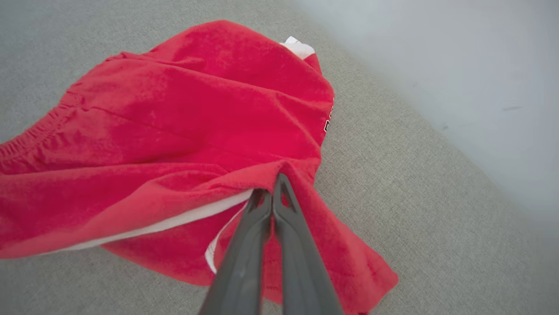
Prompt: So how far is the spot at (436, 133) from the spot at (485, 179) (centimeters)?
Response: 6.9

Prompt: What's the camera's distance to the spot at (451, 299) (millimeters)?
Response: 159

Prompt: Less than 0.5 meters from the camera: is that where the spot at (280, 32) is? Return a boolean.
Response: True

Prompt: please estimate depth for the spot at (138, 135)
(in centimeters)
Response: 14.8

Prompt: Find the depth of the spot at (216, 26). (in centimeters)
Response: 16.1

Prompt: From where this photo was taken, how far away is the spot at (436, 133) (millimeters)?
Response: 240

